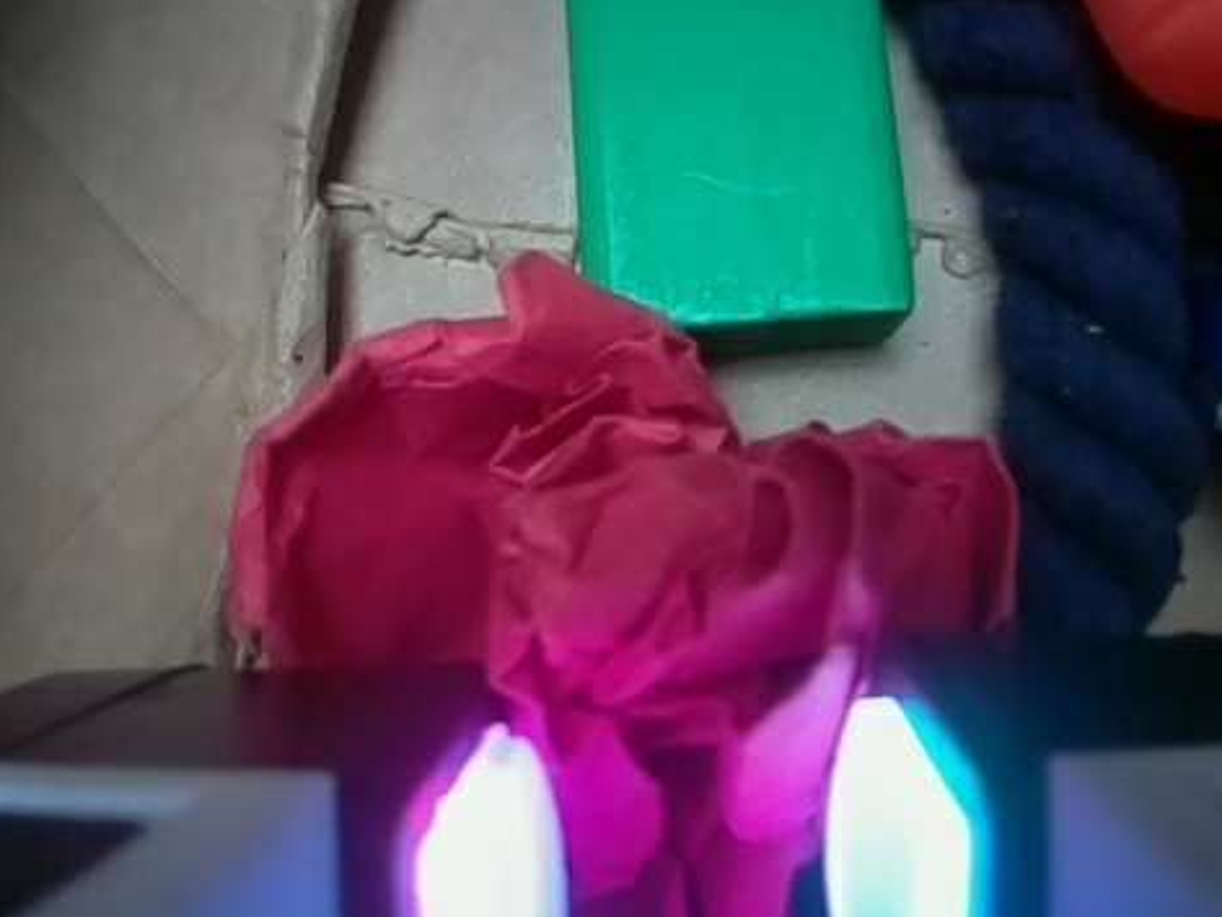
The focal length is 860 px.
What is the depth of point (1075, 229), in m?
0.07
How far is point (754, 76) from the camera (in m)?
0.08
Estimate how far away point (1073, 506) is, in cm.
7.3
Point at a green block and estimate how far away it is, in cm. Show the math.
Location: (739, 182)
Endpoints: (573, 71), (883, 53)
Size in pixels = √((883 − 573)² + (71 − 53)²) = 311 px
True size ≈ 2.9 cm
Depth = focal length × true size / size in pixels = 860 × 2.9 / 311 = 8.0 cm
